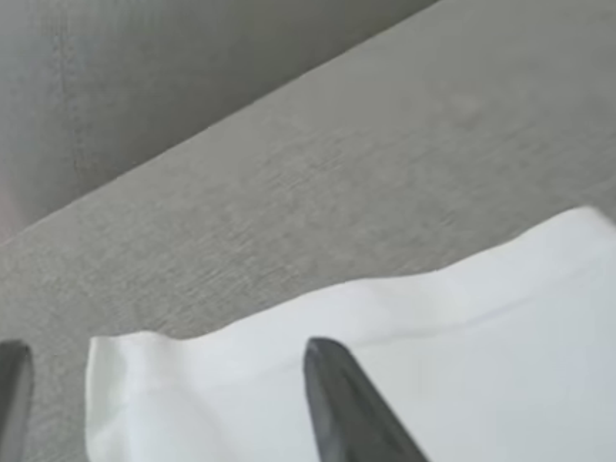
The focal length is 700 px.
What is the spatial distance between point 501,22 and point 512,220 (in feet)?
0.32

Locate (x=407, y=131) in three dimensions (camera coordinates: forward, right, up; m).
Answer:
(0.225, 0.028, 0.029)

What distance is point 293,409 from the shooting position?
15.8 centimetres

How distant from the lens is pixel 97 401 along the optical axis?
0.16m

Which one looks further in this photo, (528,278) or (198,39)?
(198,39)

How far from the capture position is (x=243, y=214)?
0.678 feet

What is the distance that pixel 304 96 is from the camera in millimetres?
252

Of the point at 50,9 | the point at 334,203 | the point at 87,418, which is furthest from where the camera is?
the point at 50,9

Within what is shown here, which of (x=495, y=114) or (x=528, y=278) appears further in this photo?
(x=495, y=114)

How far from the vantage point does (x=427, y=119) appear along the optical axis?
22.8 cm

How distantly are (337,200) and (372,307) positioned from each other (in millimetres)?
42

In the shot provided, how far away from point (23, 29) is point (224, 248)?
0.22m

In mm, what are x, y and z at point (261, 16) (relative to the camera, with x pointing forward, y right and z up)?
(369, -25, 109)

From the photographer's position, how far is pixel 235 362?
168 millimetres

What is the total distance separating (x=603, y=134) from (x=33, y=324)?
0.545 feet

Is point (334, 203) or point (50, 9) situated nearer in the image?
point (334, 203)

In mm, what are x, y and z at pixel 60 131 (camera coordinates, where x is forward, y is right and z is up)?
(368, -134, 55)

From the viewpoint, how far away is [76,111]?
0.36m

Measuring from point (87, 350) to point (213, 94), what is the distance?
22.4 centimetres

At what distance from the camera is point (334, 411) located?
0.299ft

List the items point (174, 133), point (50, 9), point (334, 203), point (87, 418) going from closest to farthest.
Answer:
point (87, 418) → point (334, 203) → point (50, 9) → point (174, 133)

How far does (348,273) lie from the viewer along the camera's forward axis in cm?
18.7

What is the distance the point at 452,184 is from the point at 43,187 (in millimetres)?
276
